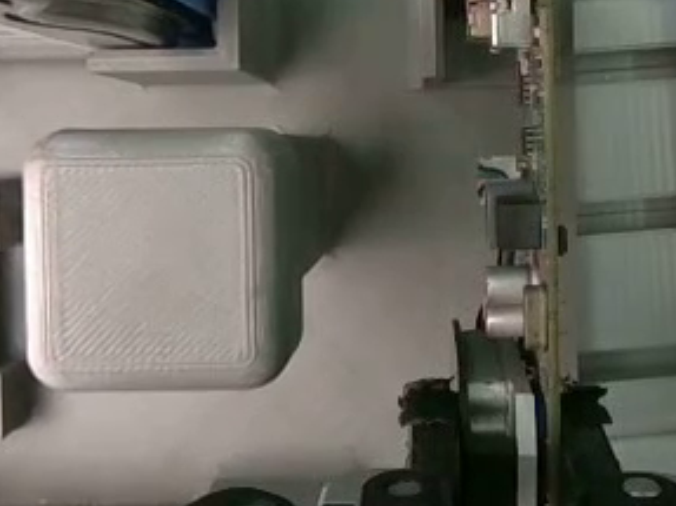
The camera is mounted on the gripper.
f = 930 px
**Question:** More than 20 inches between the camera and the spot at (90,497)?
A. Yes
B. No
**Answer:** B.

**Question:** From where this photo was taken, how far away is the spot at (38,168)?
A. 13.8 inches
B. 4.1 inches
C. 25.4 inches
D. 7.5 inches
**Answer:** B.

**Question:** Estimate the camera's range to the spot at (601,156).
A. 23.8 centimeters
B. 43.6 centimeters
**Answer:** A.

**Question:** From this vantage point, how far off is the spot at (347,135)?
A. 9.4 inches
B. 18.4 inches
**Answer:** A.

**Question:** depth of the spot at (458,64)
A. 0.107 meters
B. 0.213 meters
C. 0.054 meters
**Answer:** B.

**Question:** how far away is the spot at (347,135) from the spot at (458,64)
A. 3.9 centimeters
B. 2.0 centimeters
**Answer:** A.

